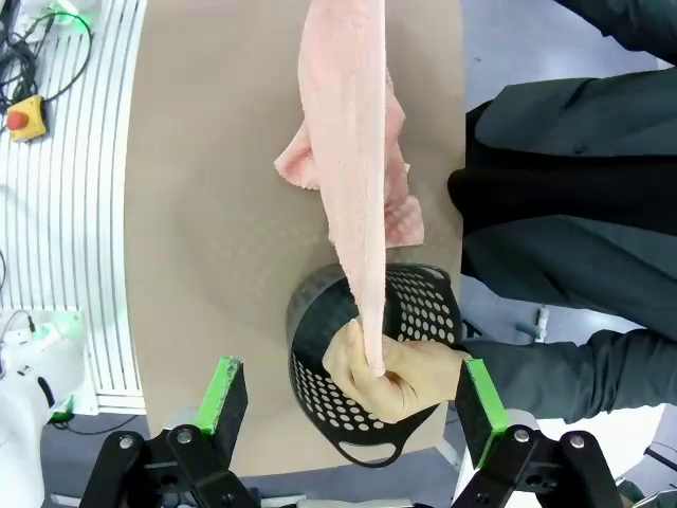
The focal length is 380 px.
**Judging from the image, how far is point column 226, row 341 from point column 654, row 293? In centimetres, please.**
Approximately 63.9 cm.

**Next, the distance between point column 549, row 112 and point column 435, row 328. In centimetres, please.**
Approximately 38.3 cm.

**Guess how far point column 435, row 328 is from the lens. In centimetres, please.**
Approximately 55.6 cm.

